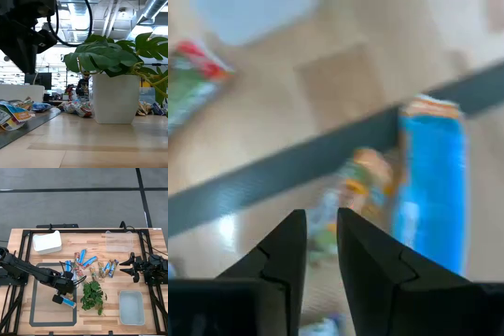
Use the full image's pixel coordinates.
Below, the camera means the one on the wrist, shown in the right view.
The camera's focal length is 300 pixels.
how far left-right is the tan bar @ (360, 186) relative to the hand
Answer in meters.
Right 0.023 m
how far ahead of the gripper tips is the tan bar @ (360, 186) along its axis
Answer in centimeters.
4.8 cm
